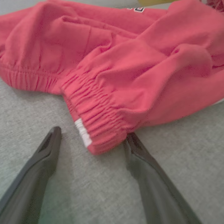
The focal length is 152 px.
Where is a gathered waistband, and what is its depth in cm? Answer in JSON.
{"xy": [93, 124], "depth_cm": 8.8}
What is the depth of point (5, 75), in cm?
11.5
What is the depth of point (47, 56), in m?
0.113
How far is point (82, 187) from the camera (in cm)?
8.4
